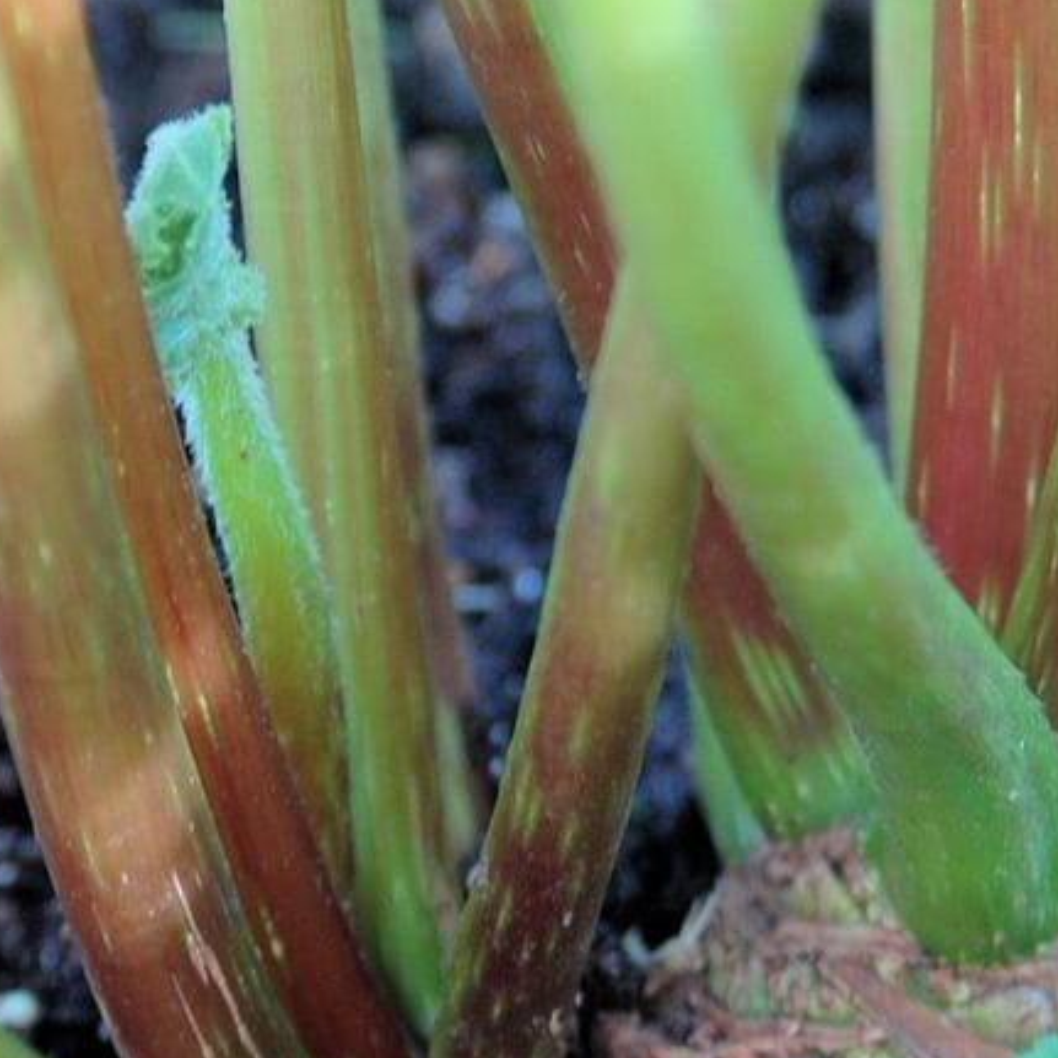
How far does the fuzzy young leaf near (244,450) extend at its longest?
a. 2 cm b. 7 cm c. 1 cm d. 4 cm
d. 4 cm
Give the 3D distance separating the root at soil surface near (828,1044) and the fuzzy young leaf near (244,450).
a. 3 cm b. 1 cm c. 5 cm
c. 5 cm
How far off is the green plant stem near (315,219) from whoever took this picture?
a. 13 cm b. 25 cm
b. 25 cm
